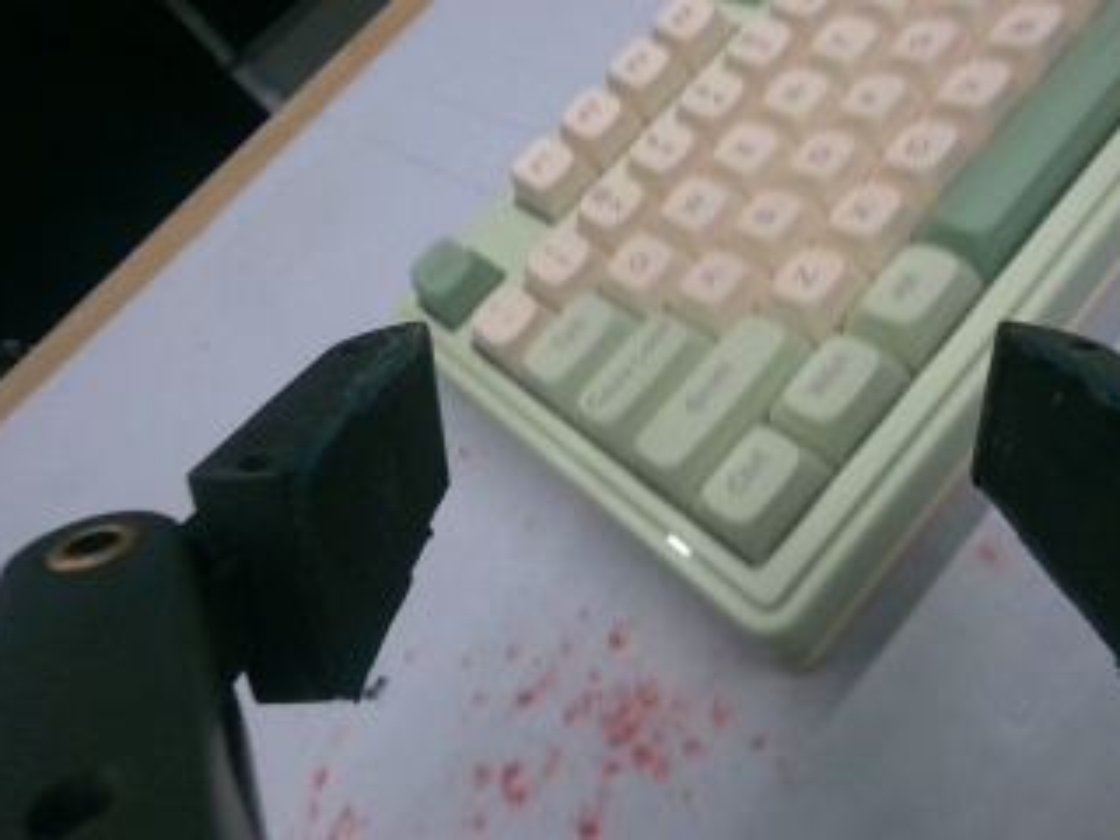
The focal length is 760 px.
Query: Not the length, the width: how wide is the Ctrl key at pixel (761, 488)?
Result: It's about 0.8 inches across.
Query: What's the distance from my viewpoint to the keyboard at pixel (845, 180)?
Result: It's roughly 6.5 inches from the lens.
